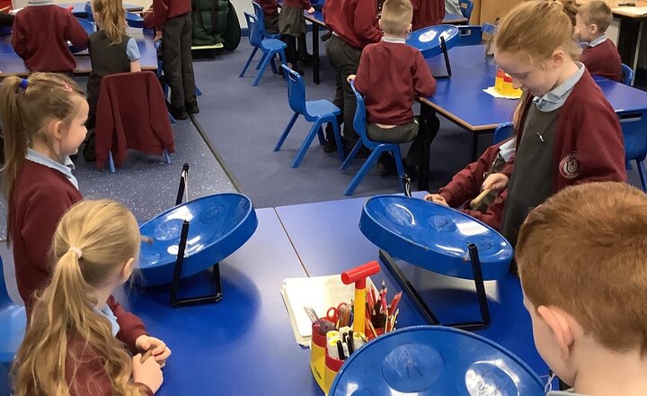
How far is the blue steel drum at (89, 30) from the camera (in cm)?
529.3
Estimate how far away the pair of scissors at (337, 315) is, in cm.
152.0
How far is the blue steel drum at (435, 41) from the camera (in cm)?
439.1
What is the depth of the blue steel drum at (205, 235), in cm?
184.7
